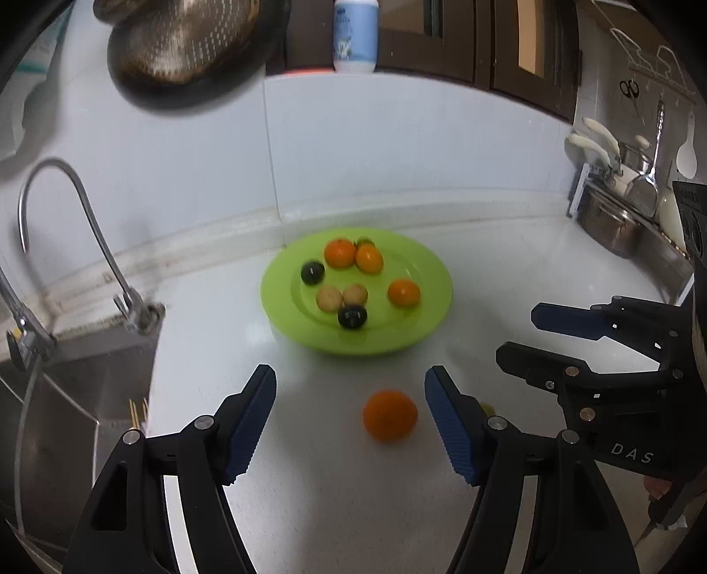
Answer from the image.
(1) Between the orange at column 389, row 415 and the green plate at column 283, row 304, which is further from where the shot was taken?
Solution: the green plate
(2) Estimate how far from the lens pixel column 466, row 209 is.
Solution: 44.3 centimetres
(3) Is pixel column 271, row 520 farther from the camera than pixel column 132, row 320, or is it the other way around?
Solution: pixel column 132, row 320
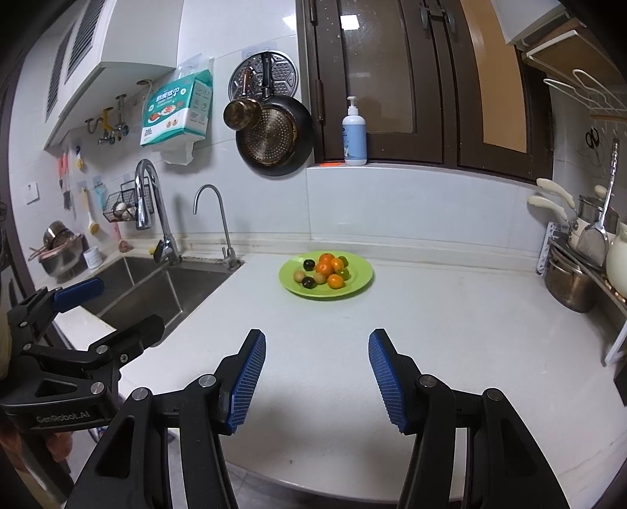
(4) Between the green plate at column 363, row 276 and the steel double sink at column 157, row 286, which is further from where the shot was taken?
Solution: the steel double sink
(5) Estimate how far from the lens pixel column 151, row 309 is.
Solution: 69.2 centimetres
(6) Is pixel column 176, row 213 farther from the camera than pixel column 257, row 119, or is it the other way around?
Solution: pixel column 176, row 213
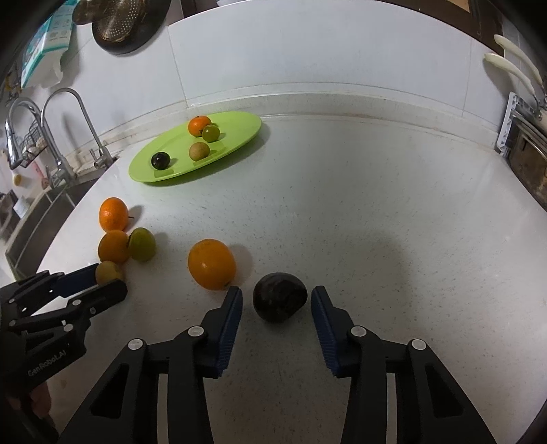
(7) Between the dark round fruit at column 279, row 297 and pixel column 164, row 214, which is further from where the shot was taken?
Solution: pixel column 164, row 214
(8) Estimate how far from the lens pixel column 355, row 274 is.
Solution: 13.6 centimetres
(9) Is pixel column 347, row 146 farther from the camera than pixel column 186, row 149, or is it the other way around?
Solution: pixel column 186, row 149
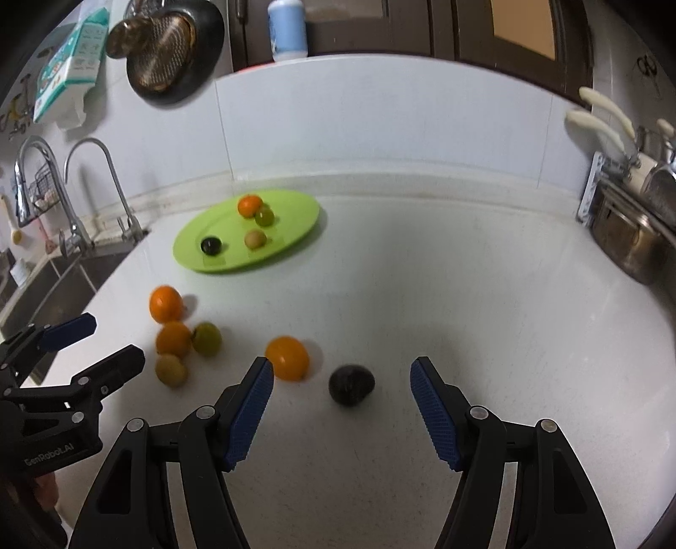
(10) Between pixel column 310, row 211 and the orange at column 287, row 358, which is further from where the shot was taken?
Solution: pixel column 310, row 211
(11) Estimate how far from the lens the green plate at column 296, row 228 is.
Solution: 32.7 centimetres
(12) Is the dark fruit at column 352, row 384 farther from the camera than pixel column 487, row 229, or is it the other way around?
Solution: pixel column 487, row 229
